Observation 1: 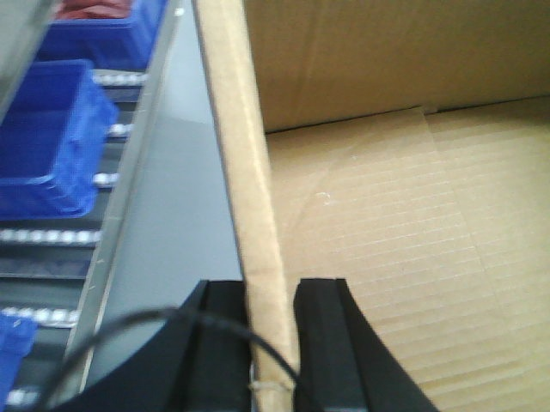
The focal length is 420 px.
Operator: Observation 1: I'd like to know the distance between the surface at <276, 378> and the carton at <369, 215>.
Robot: 22.6 centimetres
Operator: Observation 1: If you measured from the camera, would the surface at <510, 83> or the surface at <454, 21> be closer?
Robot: the surface at <454, 21>
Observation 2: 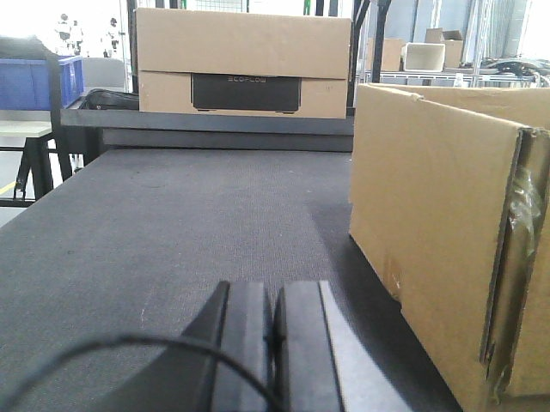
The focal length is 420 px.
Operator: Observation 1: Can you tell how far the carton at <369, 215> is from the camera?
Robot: 29.5 centimetres
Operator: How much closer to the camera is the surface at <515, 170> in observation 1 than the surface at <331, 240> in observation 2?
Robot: 21.3 centimetres
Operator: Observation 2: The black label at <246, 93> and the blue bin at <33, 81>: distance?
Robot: 72.0 centimetres
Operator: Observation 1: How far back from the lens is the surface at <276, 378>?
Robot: 8.1 centimetres
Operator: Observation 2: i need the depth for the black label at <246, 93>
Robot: 91.7 centimetres
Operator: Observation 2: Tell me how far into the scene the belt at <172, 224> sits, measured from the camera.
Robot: 56.7 centimetres
